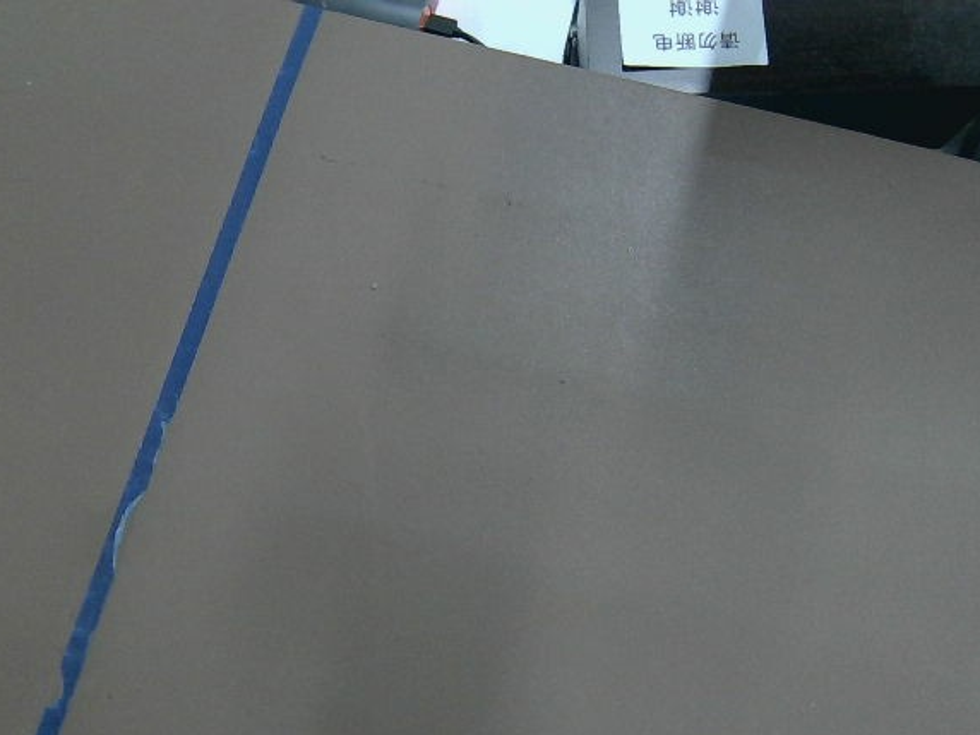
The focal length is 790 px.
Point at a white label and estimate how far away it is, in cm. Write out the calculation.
Pixel: (691, 35)
Endpoints: (621, 34), (764, 34)
Apparent size = 764 - 621 = 143 px
Physical size ≈ 7.9 cm
Distance = focal length · physical size / apparent size = 790 · 7.9 / 143 = 43.6 cm
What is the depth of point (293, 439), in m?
0.37
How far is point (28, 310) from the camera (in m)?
0.38
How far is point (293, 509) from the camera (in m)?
0.36
